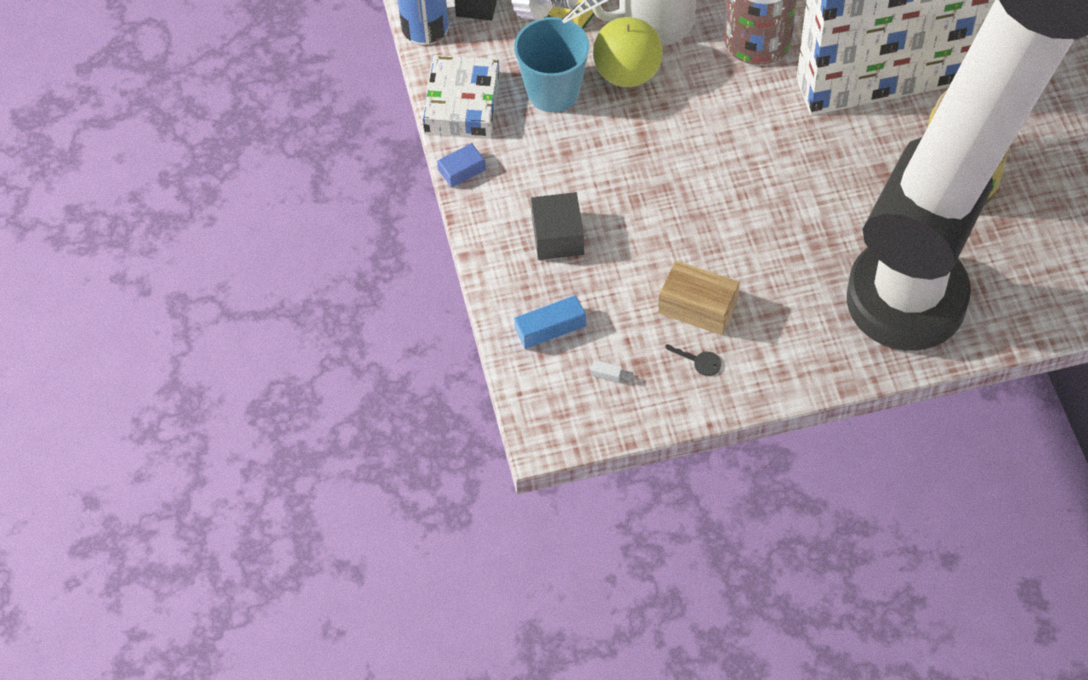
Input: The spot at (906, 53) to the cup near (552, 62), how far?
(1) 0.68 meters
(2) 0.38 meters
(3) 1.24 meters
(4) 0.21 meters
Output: (2)
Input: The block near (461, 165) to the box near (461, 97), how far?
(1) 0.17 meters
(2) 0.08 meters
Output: (2)
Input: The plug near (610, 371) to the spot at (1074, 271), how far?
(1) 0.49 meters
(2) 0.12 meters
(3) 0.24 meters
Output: (1)
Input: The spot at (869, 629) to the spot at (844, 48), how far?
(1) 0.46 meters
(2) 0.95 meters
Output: (2)
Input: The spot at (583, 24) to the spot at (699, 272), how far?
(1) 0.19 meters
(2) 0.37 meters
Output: (2)
